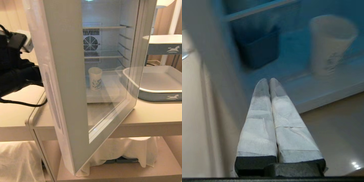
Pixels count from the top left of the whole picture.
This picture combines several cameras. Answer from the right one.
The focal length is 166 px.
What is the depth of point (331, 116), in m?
0.348
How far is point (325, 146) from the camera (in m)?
0.313
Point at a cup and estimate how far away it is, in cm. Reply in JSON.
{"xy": [330, 45], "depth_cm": 27.8}
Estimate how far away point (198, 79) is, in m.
0.508
